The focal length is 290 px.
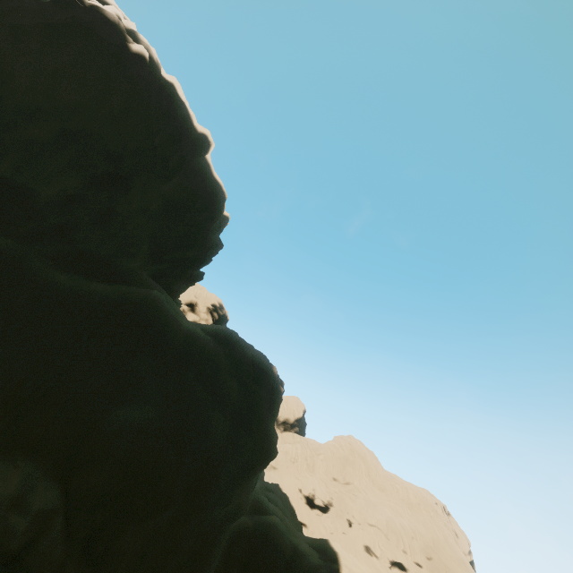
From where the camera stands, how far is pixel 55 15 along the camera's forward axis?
62.4 feet

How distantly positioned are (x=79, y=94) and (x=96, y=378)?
20324mm

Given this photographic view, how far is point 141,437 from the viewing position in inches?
684

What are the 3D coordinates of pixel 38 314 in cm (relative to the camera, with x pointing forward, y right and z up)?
(1800, -1555, -177)

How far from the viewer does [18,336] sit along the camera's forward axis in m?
16.5

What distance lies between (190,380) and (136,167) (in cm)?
1867

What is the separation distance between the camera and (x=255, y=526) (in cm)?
2644

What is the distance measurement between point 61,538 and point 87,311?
12.9m

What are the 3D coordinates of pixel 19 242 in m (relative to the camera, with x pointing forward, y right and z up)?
(20.44, -19.06, 3.16)

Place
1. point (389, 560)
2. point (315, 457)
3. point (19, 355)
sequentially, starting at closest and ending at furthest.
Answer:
point (19, 355), point (389, 560), point (315, 457)

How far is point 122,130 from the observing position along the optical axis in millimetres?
23391

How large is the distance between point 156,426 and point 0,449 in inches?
279

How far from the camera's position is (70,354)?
18.4 metres

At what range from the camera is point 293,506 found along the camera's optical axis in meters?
42.1

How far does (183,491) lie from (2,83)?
28.6 metres

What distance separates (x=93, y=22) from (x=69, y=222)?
14.3 metres

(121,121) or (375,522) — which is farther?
(375,522)

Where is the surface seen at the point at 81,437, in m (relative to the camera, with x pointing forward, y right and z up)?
(16.83, -12.07, -8.86)

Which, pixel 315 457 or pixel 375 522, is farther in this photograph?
pixel 315 457

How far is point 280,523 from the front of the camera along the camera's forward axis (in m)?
27.5

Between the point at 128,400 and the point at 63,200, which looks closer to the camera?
the point at 128,400

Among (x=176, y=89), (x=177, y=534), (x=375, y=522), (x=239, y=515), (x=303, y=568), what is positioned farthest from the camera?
(x=375, y=522)

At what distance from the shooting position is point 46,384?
16906 millimetres
